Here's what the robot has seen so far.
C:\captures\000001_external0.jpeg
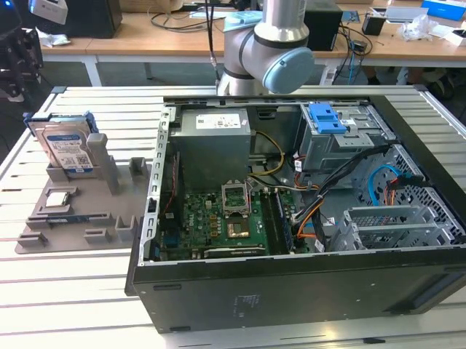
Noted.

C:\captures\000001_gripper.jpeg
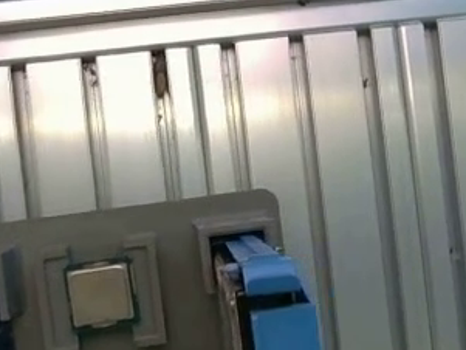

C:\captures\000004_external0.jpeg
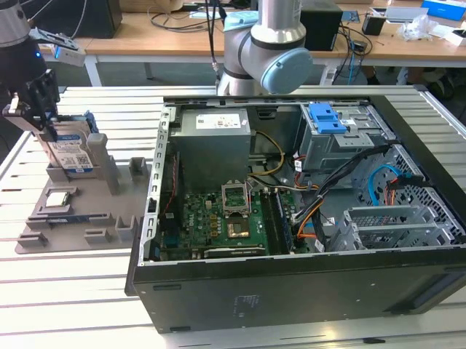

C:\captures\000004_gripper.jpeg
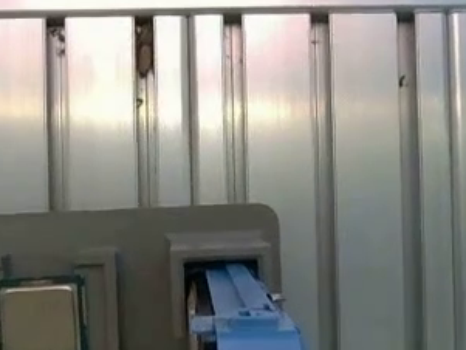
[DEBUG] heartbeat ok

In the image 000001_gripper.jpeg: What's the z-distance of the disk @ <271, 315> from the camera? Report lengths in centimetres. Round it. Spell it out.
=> Nineteen centimetres.
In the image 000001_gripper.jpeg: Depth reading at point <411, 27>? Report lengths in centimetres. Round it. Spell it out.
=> Thirty-six centimetres.
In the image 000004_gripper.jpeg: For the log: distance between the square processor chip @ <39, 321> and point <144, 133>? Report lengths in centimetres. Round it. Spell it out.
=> Nine centimetres.
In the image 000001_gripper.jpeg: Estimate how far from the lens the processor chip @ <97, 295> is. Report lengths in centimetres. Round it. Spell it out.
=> Thirty-two centimetres.
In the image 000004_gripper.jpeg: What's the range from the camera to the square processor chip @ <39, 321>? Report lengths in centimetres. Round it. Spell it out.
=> Twenty-five centimetres.
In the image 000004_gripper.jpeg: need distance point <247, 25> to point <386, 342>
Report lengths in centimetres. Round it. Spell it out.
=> Sixteen centimetres.
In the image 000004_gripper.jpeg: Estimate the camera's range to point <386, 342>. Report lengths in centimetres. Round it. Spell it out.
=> Twenty-eight centimetres.
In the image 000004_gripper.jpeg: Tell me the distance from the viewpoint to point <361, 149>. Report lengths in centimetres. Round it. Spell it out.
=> Twenty-eight centimetres.
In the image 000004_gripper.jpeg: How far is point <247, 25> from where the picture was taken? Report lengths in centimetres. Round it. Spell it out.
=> Twenty-eight centimetres.
